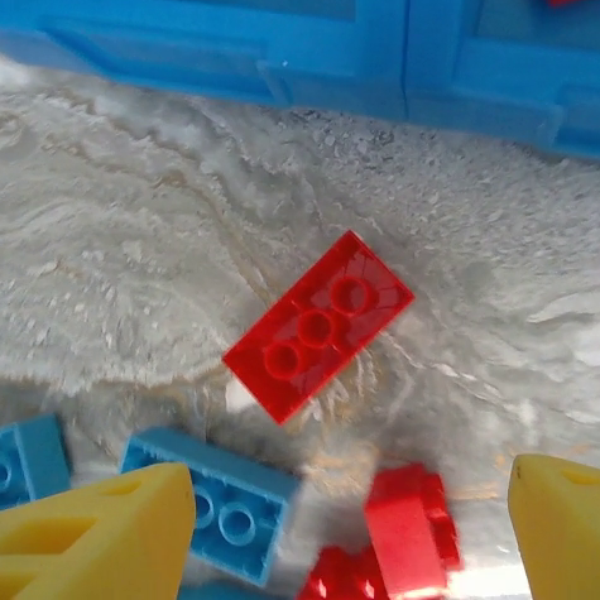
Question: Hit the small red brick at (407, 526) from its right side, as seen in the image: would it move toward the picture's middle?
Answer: yes

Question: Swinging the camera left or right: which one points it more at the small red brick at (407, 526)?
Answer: right

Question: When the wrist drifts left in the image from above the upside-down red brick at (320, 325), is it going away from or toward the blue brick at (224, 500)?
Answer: toward

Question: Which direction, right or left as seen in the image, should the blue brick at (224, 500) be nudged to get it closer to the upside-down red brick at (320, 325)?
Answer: right

